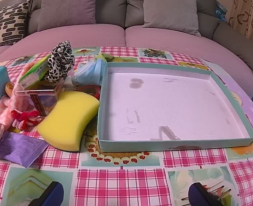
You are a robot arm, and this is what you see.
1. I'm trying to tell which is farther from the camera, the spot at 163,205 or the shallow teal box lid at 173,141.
It's the shallow teal box lid at 173,141.
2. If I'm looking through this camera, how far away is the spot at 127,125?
Looks like 25.0 cm.
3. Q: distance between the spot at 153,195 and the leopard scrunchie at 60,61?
Roughly 24.3 cm in a straight line.
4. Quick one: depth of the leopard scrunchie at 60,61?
Looks like 22.8 cm.
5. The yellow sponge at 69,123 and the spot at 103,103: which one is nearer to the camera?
Going with the yellow sponge at 69,123.
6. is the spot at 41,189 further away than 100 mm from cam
yes
